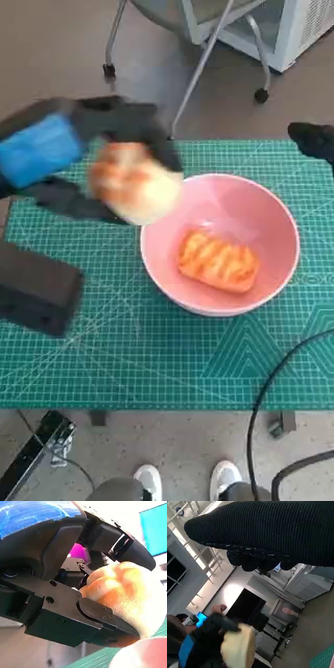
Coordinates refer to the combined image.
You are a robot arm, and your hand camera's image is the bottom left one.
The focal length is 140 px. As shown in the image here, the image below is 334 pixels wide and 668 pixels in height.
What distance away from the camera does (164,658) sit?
0.977ft

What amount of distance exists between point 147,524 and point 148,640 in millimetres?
960

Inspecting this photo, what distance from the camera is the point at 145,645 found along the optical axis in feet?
1.023

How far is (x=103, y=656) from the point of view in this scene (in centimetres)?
42.8

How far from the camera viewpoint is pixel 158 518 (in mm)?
997

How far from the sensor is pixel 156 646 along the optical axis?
0.307 meters

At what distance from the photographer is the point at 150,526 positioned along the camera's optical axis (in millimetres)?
1013

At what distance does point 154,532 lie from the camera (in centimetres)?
101.9

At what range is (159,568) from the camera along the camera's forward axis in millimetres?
1045

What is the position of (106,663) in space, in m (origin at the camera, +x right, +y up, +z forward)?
(0.069, -0.232, 0.399)

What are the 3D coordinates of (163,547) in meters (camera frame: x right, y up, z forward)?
(0.601, 0.277, 1.029)

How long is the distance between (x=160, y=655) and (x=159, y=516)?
1.019 meters

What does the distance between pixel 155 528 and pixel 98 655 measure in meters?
0.987

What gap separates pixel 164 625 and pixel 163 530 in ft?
2.633
